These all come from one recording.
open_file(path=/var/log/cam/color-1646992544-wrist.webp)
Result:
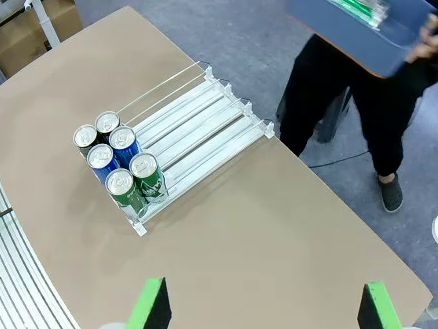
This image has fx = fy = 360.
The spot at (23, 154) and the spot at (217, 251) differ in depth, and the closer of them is the spot at (217, 251).
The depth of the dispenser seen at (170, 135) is 83 centimeters.
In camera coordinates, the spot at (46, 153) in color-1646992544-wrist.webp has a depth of 83 centimeters.
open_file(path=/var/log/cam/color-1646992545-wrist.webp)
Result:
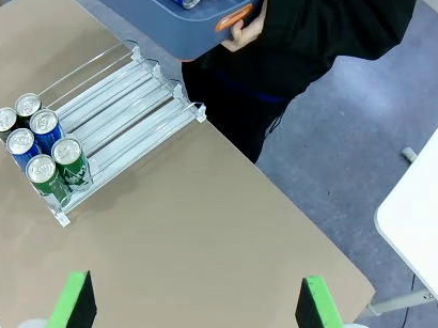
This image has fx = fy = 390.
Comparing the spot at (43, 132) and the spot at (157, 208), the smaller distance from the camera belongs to the spot at (43, 132).
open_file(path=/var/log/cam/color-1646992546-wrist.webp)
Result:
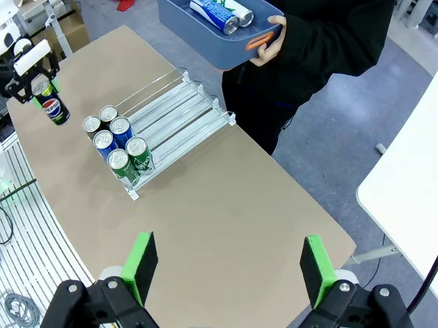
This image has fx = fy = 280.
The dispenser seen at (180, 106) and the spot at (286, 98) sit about 33 centimeters from each other.
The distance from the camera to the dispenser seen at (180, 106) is 84 centimeters.
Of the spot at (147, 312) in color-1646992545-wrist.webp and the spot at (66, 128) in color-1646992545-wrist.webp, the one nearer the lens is the spot at (147, 312) in color-1646992545-wrist.webp.
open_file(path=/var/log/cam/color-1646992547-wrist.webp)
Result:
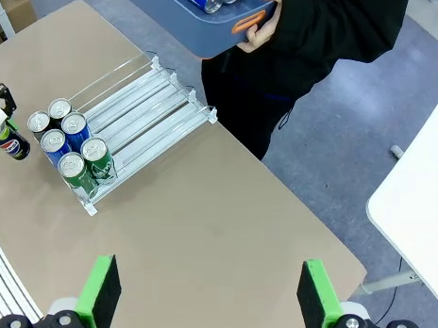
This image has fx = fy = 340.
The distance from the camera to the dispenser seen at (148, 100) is 83 centimeters.
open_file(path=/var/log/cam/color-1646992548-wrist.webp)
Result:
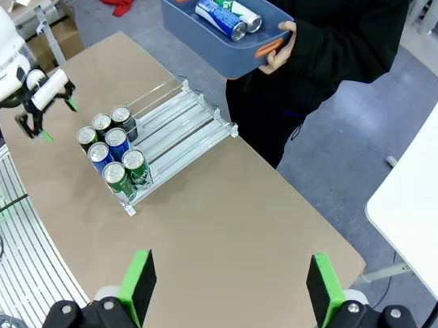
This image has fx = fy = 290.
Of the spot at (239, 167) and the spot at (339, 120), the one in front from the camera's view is the spot at (239, 167).
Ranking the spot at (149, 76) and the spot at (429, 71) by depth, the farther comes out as the spot at (429, 71).
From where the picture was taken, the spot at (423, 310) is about 138 centimeters away.
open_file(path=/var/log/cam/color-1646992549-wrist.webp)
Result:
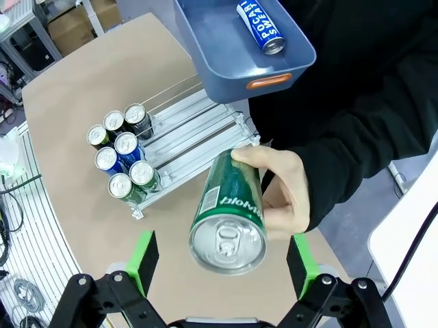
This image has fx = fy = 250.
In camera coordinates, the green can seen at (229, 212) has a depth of 18 centimeters.
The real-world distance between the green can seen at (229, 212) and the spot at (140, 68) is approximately 70 centimeters.
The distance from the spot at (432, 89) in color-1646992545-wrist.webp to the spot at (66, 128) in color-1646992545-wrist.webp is 232 centimeters.
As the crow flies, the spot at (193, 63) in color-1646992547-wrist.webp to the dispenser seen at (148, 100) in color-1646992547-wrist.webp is 130 centimeters.
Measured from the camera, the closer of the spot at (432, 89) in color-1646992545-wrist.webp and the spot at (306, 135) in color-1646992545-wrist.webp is the spot at (306, 135) in color-1646992545-wrist.webp.
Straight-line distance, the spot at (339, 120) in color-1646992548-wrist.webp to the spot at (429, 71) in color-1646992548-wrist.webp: 160 centimeters.
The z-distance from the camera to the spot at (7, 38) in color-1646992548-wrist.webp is 38 centimeters.
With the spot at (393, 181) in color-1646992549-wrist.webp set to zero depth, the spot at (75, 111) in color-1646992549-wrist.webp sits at -95 centimeters.
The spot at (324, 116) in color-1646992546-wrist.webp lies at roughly 195 centimeters from the camera.
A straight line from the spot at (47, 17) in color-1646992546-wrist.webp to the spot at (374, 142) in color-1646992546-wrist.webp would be 285 centimeters long.
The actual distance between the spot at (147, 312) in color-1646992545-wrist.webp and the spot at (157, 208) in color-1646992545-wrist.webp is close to 20 centimeters.
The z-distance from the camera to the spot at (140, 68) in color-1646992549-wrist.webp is 72 centimeters.
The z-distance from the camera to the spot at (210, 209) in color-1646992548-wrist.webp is 73 centimeters.
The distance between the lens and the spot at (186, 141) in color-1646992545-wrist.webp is 80 centimeters.
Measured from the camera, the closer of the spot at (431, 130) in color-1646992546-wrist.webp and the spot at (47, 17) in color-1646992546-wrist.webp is the spot at (431, 130) in color-1646992546-wrist.webp.
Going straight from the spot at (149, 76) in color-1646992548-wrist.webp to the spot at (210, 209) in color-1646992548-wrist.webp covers 50 centimeters.
